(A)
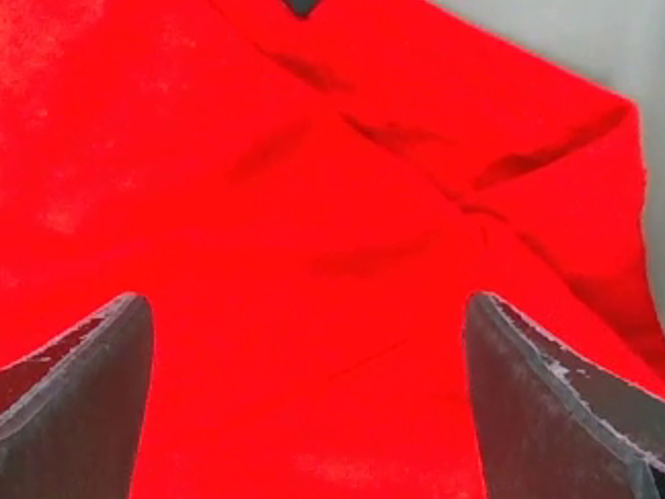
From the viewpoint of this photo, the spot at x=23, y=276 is 193 mm away.
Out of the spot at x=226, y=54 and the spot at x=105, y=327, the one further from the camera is the spot at x=226, y=54.
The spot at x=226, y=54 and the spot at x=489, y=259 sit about 82 mm from each other.
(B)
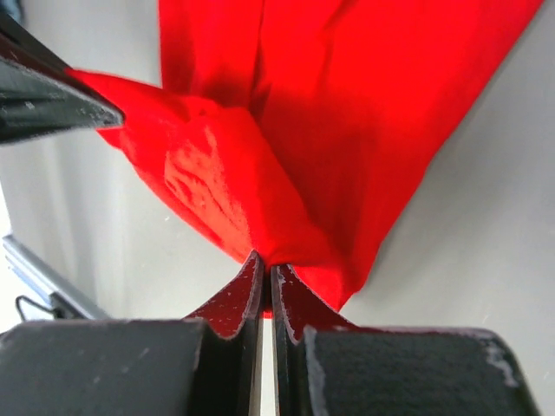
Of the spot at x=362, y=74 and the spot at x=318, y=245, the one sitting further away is the spot at x=362, y=74.
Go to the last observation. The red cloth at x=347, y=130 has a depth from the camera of 203 mm.
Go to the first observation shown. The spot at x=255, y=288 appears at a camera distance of 199 mm.
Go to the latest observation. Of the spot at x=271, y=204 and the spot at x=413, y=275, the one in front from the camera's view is the spot at x=271, y=204.
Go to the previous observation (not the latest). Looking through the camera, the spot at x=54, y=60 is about 190 mm away.
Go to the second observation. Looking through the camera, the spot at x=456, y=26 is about 158 mm away.
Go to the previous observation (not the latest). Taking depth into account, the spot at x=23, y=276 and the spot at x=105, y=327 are 83 mm apart.
